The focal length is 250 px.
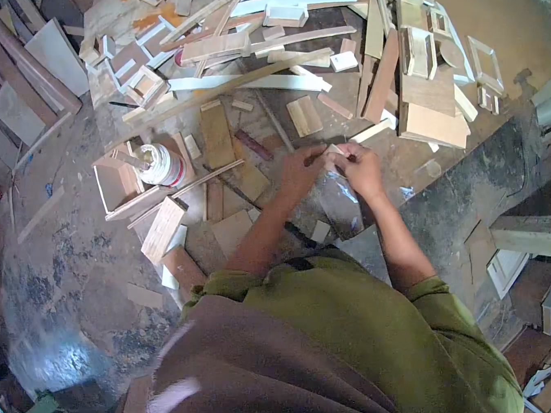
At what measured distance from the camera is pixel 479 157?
1.445 meters

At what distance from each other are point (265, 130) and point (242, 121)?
6.3 cm

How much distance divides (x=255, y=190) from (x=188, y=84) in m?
0.311

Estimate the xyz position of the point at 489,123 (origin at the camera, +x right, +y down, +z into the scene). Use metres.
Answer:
(0.644, -0.248, 0.522)

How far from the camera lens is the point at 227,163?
1.807ft

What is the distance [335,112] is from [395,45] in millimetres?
254

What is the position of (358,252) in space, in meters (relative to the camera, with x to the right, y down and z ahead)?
(0.504, 0.287, 1.456)

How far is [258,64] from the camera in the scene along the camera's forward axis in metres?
0.507

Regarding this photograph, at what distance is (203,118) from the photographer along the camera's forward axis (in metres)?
0.555

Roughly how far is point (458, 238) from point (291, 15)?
69.92 inches

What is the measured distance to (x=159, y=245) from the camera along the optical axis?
0.542 m

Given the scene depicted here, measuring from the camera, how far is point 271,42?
0.500 metres

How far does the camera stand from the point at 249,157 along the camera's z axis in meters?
0.553

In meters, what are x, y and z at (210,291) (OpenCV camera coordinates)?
(-0.102, 0.131, 0.362)

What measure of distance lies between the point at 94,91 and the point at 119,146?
26.0 cm

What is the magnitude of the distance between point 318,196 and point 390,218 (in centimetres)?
18.7

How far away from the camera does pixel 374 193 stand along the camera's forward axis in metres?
0.389

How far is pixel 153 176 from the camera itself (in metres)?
0.425
